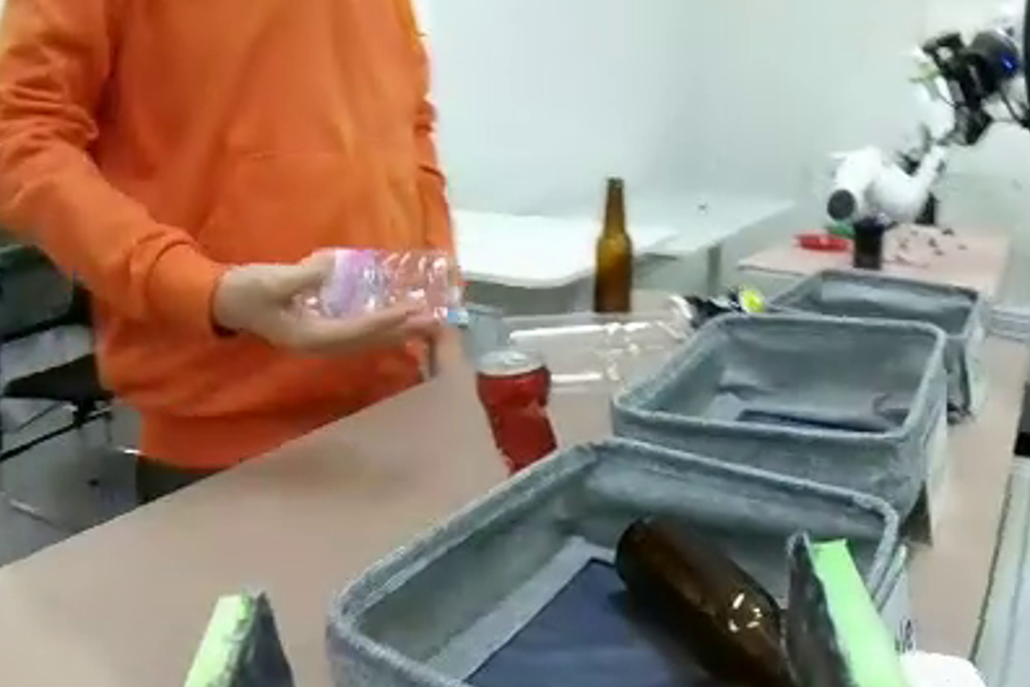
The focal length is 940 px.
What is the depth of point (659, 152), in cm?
345.1
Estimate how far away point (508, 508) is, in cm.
55.2
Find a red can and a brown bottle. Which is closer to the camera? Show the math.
Red can: pixel (516, 381), depth ≈ 66.2 cm
Brown bottle: pixel (682, 581), depth ≈ 51.8 cm
Comparison: 51.8 < 66.2
Closer to the camera: brown bottle
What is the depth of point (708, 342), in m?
0.841
